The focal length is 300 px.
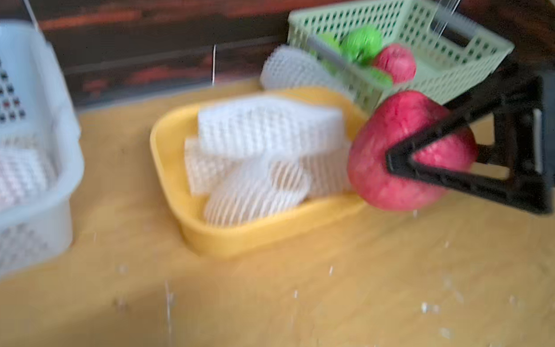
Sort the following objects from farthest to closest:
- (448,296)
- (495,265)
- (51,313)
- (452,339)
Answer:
(495,265), (448,296), (452,339), (51,313)

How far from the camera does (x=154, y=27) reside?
400mm

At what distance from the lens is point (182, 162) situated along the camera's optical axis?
348 millimetres

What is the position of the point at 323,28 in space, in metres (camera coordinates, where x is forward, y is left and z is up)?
(0.539, -0.072, 0.224)

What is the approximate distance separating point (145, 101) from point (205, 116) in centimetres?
19.7

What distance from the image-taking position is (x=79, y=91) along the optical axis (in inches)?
15.43

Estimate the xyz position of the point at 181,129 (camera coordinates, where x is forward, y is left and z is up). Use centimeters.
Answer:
(32.5, 10.6, 4.5)

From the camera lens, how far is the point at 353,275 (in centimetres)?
30.2

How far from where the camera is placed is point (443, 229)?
36.4 cm

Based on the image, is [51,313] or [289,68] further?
[289,68]

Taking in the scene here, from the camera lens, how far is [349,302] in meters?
0.28

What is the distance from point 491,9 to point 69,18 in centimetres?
70.5

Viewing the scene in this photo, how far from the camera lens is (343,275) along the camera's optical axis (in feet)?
0.98

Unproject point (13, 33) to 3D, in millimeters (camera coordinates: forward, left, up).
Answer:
(298, 281, 139)

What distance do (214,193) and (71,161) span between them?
12.2 centimetres

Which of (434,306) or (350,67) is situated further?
(350,67)

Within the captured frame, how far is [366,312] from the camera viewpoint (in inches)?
11.00

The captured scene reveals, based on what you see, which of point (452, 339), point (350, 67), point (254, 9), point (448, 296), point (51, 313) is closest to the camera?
point (51, 313)

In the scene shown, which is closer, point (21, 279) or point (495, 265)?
point (21, 279)

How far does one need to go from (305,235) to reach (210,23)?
0.32 meters

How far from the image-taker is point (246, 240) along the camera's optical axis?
0.27 m

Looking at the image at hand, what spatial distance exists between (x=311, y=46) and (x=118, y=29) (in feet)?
0.84

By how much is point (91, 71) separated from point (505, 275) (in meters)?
0.54
